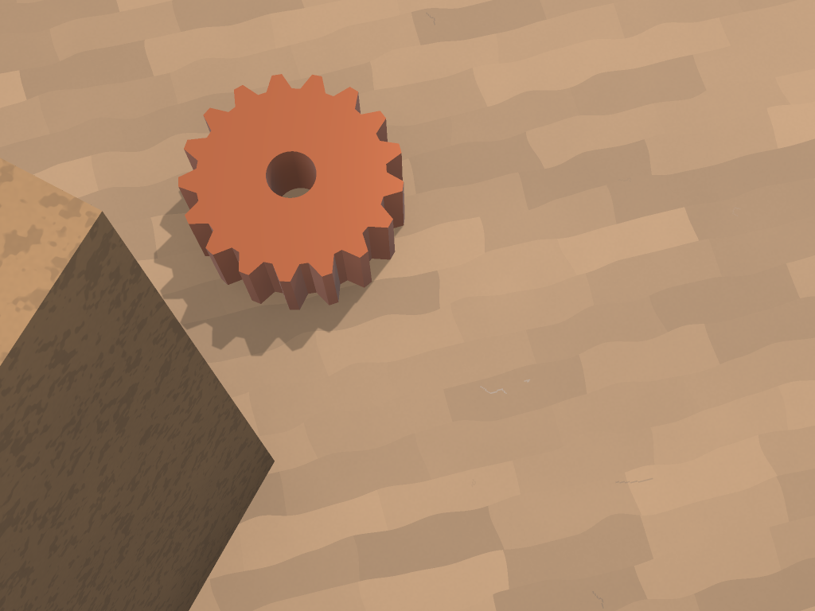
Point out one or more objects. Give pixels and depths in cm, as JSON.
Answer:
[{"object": "gear", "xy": [285, 160], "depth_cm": 30.4}]

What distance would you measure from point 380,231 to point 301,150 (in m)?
0.029

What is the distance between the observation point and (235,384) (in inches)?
12.04

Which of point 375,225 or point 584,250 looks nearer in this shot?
point 375,225

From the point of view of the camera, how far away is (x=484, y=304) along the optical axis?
12.27 inches

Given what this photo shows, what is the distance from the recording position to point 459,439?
30.1cm

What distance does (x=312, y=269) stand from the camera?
0.959 ft

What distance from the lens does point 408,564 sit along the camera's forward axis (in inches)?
11.49

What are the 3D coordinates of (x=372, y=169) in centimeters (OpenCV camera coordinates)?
(-0.9, -3.4, 29.7)

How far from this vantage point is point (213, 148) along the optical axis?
300mm

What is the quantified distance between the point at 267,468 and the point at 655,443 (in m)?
0.098

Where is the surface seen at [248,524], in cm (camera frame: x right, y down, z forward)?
(-4.0, 5.5, 29.5)

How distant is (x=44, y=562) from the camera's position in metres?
0.176

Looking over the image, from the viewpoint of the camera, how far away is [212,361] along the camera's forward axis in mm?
308

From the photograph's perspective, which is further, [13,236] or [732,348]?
[732,348]

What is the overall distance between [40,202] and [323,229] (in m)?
0.157
